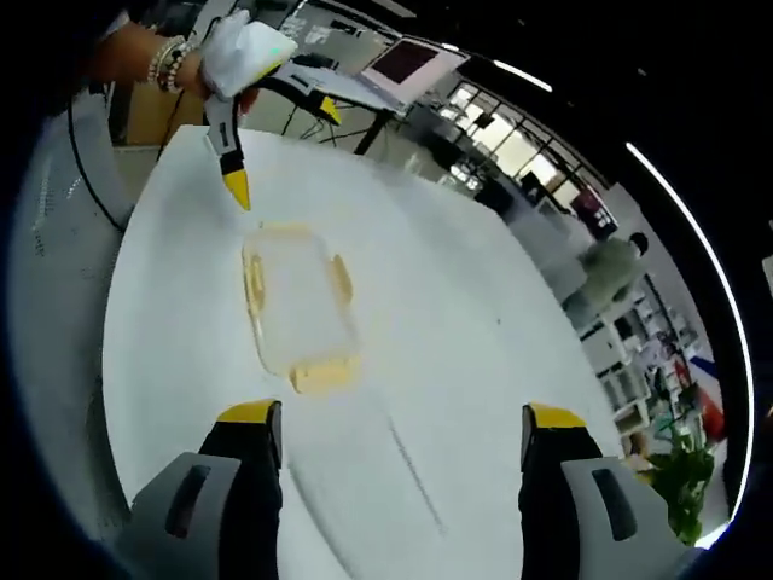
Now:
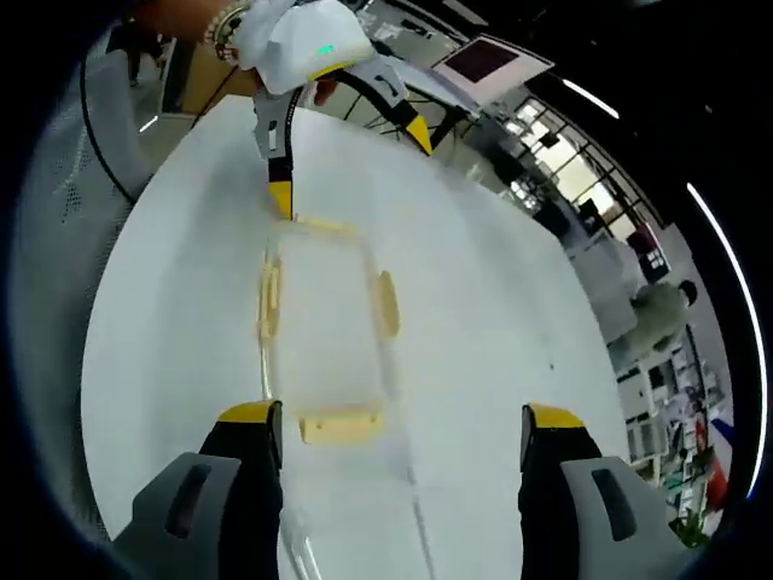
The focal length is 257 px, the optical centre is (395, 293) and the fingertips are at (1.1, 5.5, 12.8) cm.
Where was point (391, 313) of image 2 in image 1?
[346, 285]
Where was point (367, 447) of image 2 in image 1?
[346, 388]
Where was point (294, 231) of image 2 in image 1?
[264, 235]
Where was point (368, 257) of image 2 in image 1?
[322, 247]
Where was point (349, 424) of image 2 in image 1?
[328, 369]
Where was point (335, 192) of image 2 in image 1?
[287, 199]
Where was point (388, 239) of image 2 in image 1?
[336, 232]
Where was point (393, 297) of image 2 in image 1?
[346, 274]
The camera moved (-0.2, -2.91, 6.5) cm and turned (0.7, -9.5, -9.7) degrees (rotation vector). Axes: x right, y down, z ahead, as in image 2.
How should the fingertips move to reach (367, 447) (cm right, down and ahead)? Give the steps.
Same point in image 1: (346, 388)
Lens distortion: too large to triangulate
Depth ≈ 17.1 cm
Right of the camera ≈ -2.1 cm
Down from the camera ≈ 11.8 cm
Offset = (right, down, depth) - fingertips = (-2.1, 11.8, 17.1) - (1.1, 5.5, 12.8) = (-3.2, 6.3, 4.3) cm
Between the fingers? no
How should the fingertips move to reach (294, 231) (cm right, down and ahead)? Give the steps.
Same point in image 1: (264, 235)
Lens distortion: too large to triangulate
Depth ≈ 23.4 cm
Right of the camera ≈ -10.0 cm
Down from the camera ≈ -6.2 cm
Offset = (right, down, depth) - fingertips = (-10.0, -6.2, 23.4) - (1.1, 5.5, 12.8) = (-11.1, -11.7, 10.6) cm
Between the fingers? no
